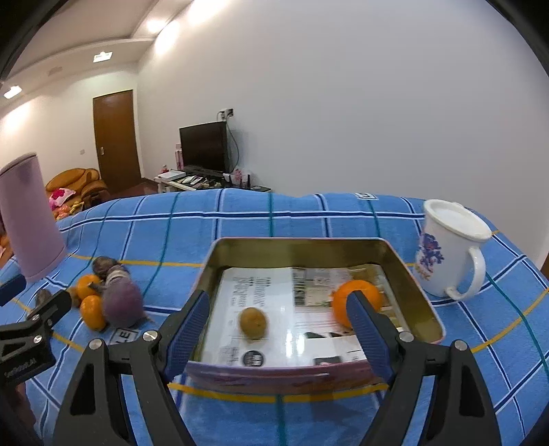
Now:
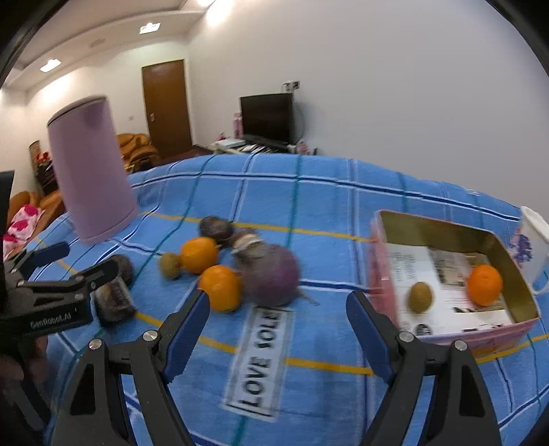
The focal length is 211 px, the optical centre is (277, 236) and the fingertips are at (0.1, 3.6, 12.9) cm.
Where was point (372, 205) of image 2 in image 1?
[235, 232]
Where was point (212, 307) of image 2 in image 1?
[88, 327]
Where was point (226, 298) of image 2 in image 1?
[94, 320]
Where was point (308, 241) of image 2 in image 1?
[171, 272]
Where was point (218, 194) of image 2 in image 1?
[115, 235]
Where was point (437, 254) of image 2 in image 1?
[305, 273]
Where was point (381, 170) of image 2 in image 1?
[249, 195]
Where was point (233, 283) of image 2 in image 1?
[98, 309]
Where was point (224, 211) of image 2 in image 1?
[117, 251]
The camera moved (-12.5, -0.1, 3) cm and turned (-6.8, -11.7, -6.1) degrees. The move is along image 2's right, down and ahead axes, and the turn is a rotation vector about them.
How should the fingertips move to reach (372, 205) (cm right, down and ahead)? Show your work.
Same point in image 1: (235, 232)
Lens distortion: too large to triangulate
Estimated depth ~ 26.3 cm
Right of the camera ~ 12.9 cm
Down from the camera ~ -4.2 cm
Offset = (right, down, depth) - fingertips = (12.9, -4.2, 26.3) - (0.1, 3.6, 12.9) = (12.8, -7.8, 13.4) cm
Between the fingers? no
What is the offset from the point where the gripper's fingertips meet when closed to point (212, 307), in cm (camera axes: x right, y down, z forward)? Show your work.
Same point in image 1: (88, 327)
Lens distortion: too large to triangulate
Estimated depth ~ 16.3 cm
Right of the camera ~ -5.4 cm
Down from the camera ~ 5.9 cm
Offset = (right, down, depth) - fingertips = (-5.4, 5.9, 16.3) - (0.1, 3.6, 12.9) = (-5.5, 2.3, 3.4) cm
Between the fingers? no
